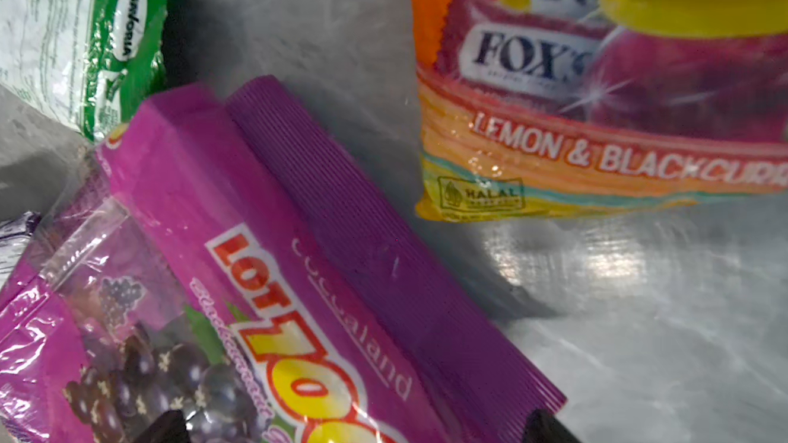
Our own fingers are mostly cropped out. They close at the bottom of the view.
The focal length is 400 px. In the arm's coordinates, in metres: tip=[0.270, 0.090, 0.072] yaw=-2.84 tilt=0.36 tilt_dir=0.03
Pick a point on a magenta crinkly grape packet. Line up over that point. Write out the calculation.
Magenta crinkly grape packet: at (229, 239)
Going straight down, the gripper lands at: (349, 431)
Offset right in the image ≈ -0.035 m
Offset up in the image ≈ 0.037 m
Image right, in the arm's axes = (cos(yaw), sin(yaw)) = (cos(-2.84), sin(-2.84)) = (-0.955, -0.297)
Image up, in the arm's axes = (-sin(yaw), cos(yaw)) = (0.297, -0.955)
Move = offset right × image right + offset up × image up = -0.035 × (-0.955, -0.297) + 0.037 × (0.297, -0.955) = (0.044, -0.025) m
Target = tip + move = (0.270, 0.090) + (0.044, -0.025) = (0.314, 0.065) m
Length of the move = √(0.044² + (-0.025)²) = 0.051 m
Lined up to begin with (within 0.02 m)? 0.051 ≥ 0.02, so no
